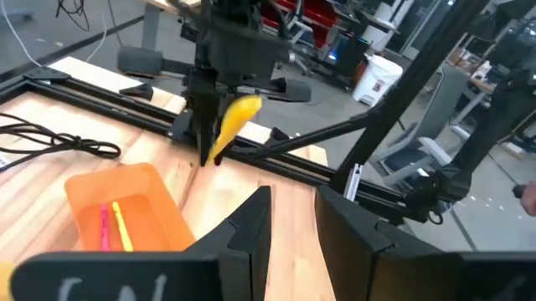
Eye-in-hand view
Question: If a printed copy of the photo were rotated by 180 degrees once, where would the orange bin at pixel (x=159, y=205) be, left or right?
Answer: right

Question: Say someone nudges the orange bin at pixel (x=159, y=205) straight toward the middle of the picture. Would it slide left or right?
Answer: right

